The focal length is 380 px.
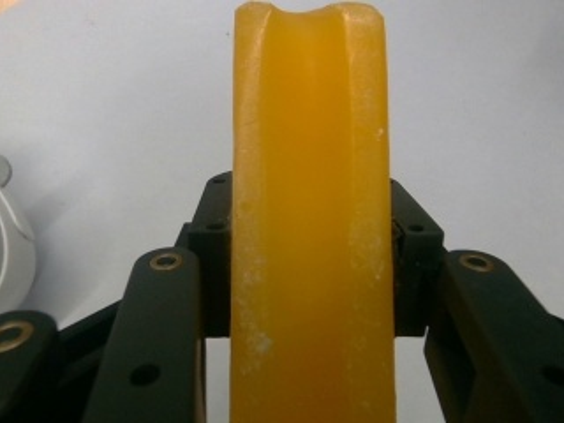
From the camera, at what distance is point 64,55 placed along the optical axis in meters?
0.268

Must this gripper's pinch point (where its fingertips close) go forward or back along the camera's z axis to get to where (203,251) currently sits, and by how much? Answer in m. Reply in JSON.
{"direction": "back", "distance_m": 0.030}

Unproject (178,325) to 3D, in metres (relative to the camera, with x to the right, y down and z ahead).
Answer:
(-0.016, 0.018, 0.061)

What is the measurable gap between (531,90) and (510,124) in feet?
0.116

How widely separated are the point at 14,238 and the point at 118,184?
0.073 m

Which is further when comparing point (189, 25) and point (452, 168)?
point (189, 25)

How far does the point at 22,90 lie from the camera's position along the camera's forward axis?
0.844 ft

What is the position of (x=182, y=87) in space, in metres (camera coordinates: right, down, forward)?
(-0.069, -0.087, 0.265)

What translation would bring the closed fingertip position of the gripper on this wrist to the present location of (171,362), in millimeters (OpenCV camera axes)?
(-23, 19, -58)

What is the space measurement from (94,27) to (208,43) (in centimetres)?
8.6

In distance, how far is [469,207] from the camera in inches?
9.70

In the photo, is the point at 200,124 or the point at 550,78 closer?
the point at 200,124

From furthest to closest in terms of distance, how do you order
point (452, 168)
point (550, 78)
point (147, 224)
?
point (550, 78), point (452, 168), point (147, 224)

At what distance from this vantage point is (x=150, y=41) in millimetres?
276

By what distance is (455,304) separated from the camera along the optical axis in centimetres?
7.0

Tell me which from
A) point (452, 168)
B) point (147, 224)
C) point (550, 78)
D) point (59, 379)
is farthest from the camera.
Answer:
point (550, 78)

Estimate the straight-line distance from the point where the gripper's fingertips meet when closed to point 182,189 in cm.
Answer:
14.8

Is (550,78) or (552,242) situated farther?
(550,78)

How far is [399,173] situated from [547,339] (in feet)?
0.657

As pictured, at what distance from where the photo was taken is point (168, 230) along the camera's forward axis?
0.232 meters

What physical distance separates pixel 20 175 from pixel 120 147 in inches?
2.52

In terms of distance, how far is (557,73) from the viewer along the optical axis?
0.929 ft

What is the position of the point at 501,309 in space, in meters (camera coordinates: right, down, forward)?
(0.037, 0.017, 0.065)

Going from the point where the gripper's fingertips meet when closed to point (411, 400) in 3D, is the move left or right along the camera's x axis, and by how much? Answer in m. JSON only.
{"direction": "right", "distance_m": 0.062}

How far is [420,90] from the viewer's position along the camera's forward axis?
0.891 ft

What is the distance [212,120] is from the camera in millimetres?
257

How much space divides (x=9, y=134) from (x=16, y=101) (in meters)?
0.026
